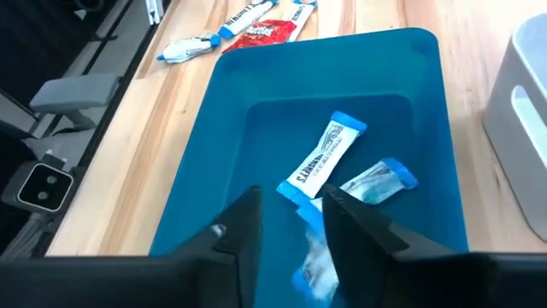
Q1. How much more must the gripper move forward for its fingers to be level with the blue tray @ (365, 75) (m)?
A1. About 0.167 m, forward only.

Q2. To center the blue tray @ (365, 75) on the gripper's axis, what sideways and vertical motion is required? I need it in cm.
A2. You'd move 7.5 cm to the right and 3.2 cm up.

